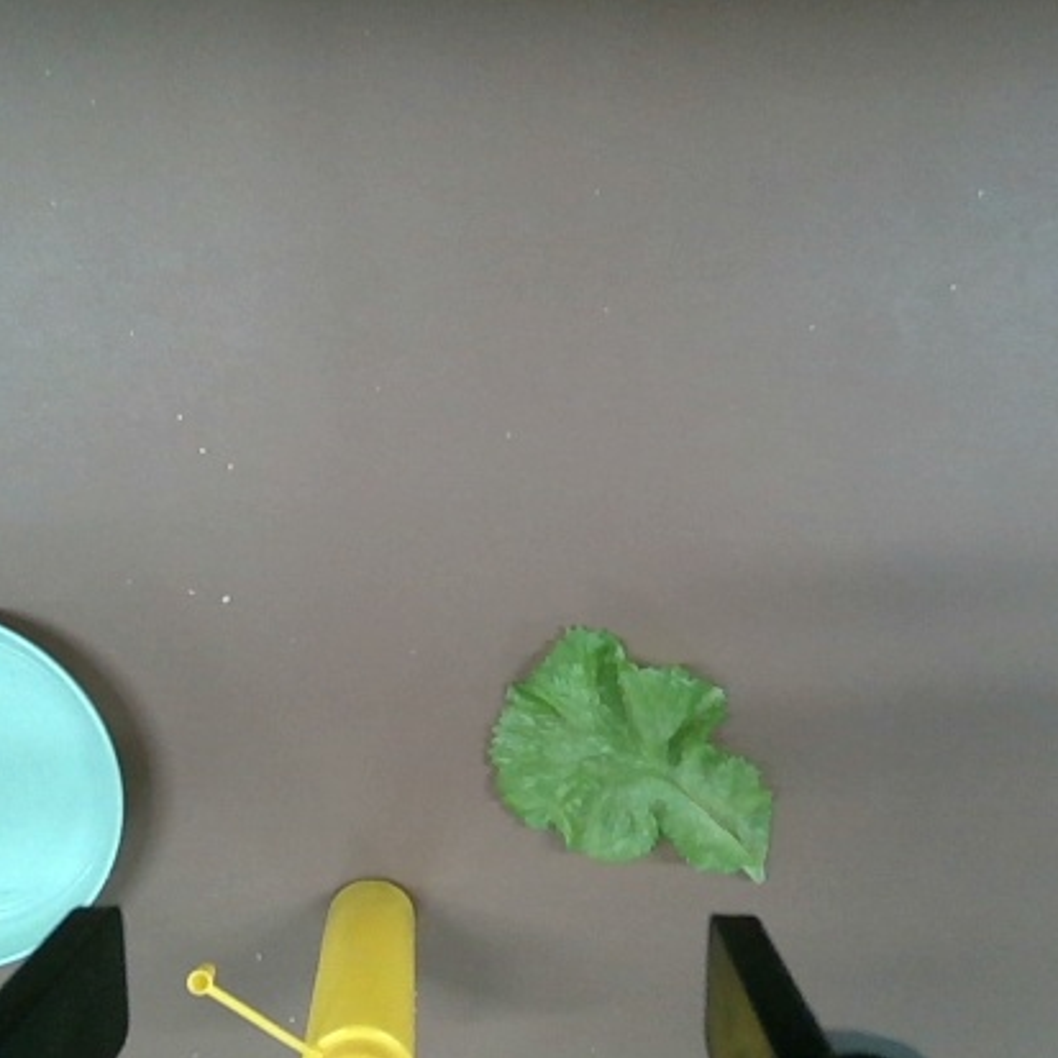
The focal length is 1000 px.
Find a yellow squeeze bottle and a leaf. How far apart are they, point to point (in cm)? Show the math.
Yellow squeeze bottle: pixel (357, 1051), depth ≈ 40.5 cm
Leaf: pixel (605, 756), depth ≈ 52.2 cm
Gap in the image plane ≈ 15.3 cm
Depth gap = 52.2 - 40.5 = 11.7 cm
Total distance = √(gap in the image plane² + depth gap²) = √(15.3² + 11.7²) = 19.3 cm
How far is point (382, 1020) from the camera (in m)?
0.421
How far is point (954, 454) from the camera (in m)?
0.508
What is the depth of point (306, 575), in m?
0.515
